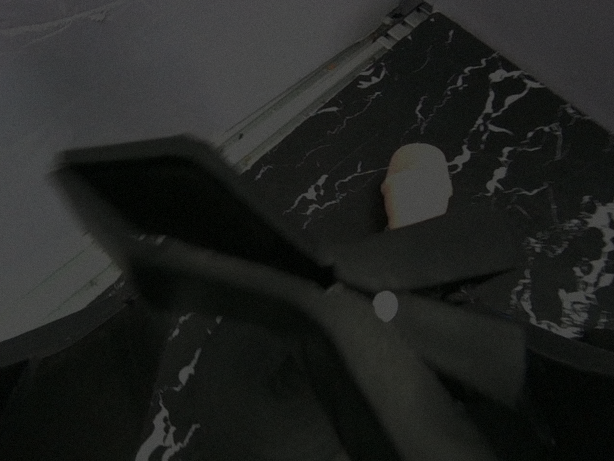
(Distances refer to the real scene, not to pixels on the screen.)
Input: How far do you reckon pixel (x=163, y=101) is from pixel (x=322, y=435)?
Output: Looks like 22.9 cm.
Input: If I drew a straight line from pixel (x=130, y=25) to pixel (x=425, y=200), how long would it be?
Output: My estimate is 20.7 cm.
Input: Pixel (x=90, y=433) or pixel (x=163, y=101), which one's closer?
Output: Pixel (x=90, y=433).
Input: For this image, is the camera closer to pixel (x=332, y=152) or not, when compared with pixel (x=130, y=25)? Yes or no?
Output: no
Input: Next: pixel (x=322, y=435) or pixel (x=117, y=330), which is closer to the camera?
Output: Pretty sure it's pixel (x=117, y=330).
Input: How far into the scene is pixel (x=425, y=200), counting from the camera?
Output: I'd estimate 29.1 cm.
